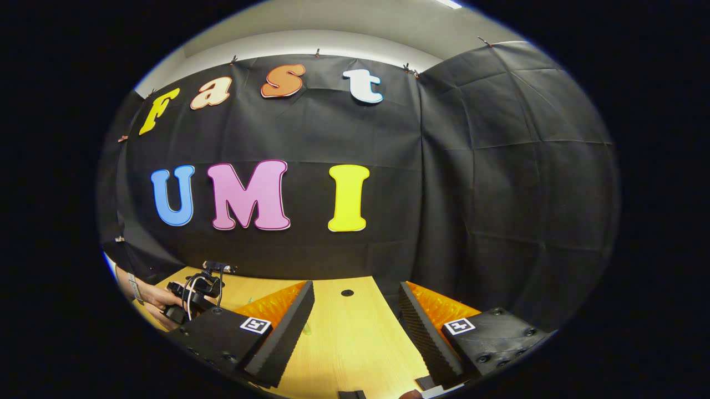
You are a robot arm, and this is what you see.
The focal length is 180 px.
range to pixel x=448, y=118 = 653 mm
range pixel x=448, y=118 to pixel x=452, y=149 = 187 mm
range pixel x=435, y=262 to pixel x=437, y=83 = 1064 mm
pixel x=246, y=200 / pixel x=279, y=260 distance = 324 mm
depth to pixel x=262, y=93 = 573 mm
